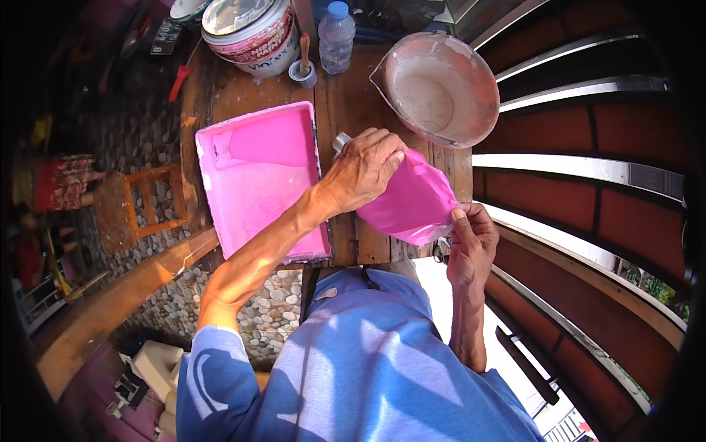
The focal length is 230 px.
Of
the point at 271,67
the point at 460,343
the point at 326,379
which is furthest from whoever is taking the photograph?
the point at 271,67

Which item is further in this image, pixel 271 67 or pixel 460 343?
pixel 271 67

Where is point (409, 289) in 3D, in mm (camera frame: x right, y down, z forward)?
(127, 147, 501)

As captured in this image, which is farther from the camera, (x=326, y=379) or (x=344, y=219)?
(x=344, y=219)

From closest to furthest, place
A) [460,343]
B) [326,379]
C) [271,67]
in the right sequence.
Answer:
[326,379], [460,343], [271,67]

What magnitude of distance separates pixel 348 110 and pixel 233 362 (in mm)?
528

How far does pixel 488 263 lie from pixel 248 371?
0.992 ft

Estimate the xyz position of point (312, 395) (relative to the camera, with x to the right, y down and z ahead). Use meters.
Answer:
(-0.041, 0.164, 0.171)

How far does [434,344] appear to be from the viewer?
0.893 ft

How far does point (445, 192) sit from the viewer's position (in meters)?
0.257

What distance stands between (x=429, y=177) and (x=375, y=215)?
0.566 ft

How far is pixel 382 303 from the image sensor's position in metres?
0.352

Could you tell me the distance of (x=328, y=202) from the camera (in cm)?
25.8

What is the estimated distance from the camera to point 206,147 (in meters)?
0.432

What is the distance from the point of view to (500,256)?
10.51 inches

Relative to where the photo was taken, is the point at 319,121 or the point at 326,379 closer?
the point at 326,379

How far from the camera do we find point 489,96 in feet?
1.148

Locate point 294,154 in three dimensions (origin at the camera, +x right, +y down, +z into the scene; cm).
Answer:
(-13.3, -16.0, 47.7)

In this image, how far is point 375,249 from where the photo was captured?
1.863ft

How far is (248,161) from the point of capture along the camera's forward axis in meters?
0.479

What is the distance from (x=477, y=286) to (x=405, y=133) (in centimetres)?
38.6

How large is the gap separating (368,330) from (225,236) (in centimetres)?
42.1

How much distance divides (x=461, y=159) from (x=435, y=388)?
1.698 ft
